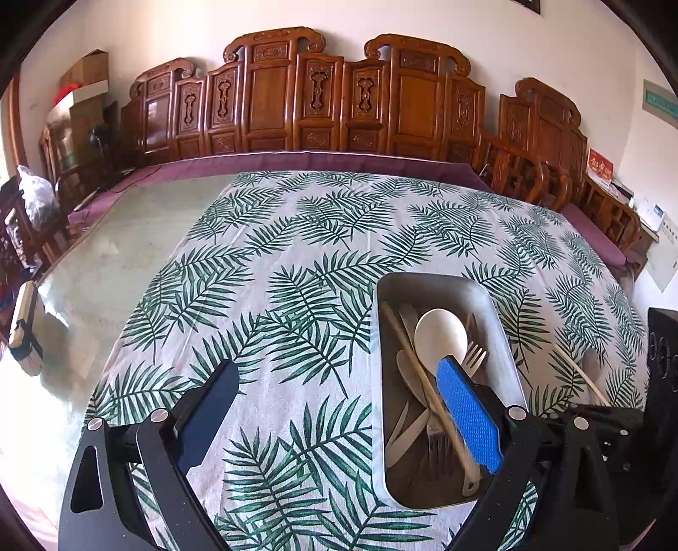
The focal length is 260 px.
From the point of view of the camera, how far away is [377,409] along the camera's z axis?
6.49 inches

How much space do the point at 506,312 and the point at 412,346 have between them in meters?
0.17

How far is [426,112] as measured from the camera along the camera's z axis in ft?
3.20

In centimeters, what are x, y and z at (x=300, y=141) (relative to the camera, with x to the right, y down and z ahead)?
(-18.4, -70.3, 109.9)

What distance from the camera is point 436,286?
0.849ft

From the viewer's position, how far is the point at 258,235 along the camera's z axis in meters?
0.39

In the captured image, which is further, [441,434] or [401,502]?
[441,434]

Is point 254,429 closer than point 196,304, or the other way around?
point 254,429

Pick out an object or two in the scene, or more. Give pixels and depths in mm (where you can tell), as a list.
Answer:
- wooden chopstick (418, 373): 212 mm
- grey metal tray (437, 284): 258 mm
- cream spoon (441, 335): 224 mm
- brush (23, 322)
- tablecloth (322, 237): 387 mm

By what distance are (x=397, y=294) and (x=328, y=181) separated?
379 mm

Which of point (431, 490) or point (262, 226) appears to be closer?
point (431, 490)

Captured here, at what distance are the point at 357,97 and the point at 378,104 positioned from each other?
10.2 cm

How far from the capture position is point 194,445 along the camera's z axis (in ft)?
0.22

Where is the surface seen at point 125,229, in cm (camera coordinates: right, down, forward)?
(-46.2, -12.7, 41.5)

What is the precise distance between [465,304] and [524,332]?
10.5cm

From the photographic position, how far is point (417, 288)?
261 mm

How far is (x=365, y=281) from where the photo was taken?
323 mm

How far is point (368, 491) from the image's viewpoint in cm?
15.7
